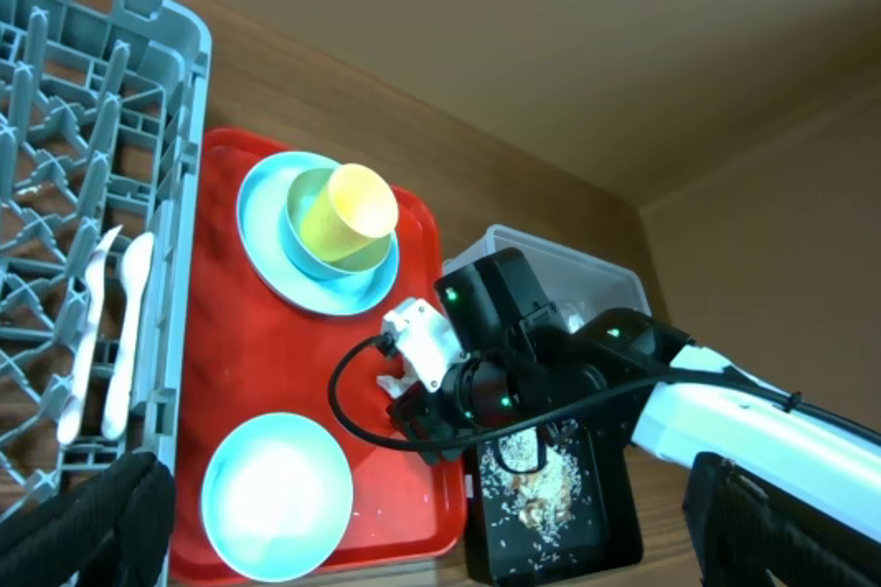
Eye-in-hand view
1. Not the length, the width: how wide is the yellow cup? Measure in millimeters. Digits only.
65
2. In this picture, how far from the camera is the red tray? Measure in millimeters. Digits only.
479
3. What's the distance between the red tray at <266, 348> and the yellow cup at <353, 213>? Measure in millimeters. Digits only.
144
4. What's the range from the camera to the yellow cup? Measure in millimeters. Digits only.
480
